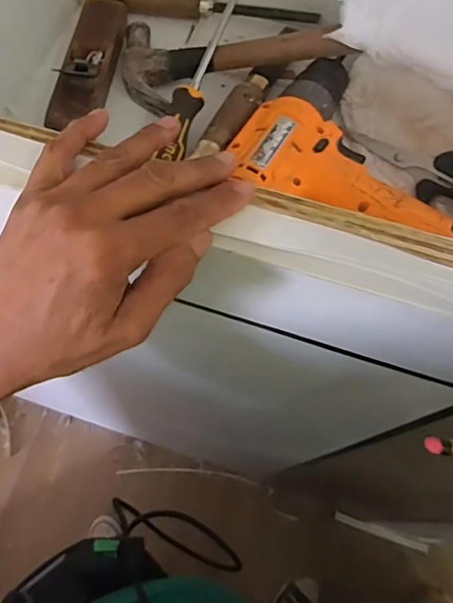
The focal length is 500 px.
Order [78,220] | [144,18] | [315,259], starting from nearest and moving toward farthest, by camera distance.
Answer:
[78,220] < [315,259] < [144,18]

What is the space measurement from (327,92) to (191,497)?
1247 mm

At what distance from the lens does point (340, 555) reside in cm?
132.0

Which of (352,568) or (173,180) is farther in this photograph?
(352,568)

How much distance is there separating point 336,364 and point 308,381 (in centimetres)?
8.9

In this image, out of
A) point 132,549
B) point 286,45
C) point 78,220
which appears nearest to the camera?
point 78,220

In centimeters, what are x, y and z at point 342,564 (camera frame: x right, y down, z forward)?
(27.1, 62.2, 131.2)

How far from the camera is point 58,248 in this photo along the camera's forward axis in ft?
0.782

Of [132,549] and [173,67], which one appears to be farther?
[132,549]

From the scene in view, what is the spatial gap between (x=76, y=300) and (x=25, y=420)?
132.2 centimetres

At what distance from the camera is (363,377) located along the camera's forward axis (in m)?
1.309

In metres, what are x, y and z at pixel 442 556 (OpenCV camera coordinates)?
(0.569, 0.669, 1.476)

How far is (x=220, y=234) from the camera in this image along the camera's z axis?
0.285m

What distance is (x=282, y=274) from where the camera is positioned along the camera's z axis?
0.308 m

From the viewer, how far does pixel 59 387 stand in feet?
4.699

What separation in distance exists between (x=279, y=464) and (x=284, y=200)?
120.1cm

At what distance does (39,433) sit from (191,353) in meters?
0.480

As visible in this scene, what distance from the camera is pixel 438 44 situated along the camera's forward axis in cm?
37.6

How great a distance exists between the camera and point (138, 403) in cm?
145.5

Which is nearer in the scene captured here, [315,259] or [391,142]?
[315,259]

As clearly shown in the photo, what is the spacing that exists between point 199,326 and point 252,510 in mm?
498

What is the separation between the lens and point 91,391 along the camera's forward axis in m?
1.442

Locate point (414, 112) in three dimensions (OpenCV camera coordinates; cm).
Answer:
(15.5, -15.8, 41.7)
